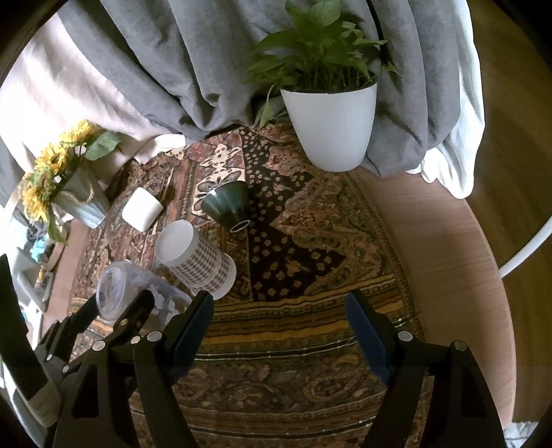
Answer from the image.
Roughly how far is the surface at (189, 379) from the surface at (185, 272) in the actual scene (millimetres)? about 139 mm
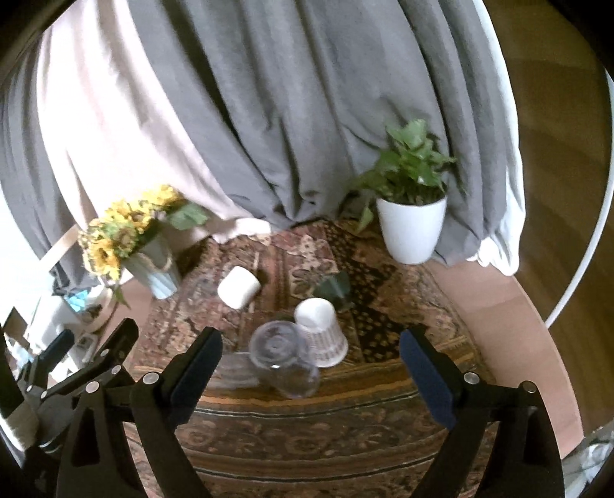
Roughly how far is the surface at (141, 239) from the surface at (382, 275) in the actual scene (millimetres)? about 510 mm
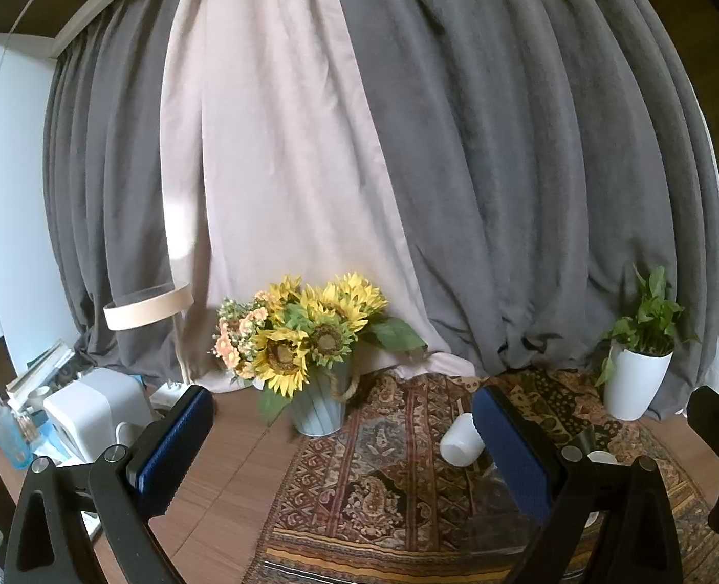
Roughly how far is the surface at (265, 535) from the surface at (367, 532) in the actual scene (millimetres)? about 130 mm
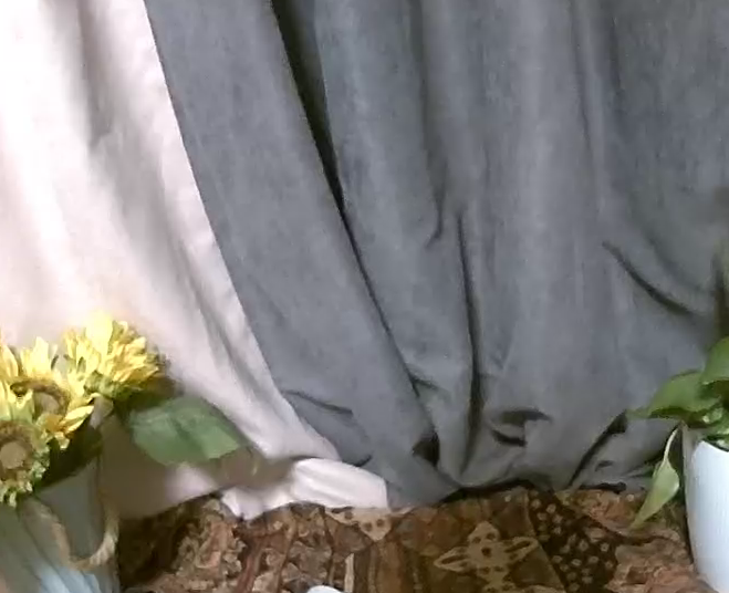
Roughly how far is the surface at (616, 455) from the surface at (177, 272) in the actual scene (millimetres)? about 425 mm
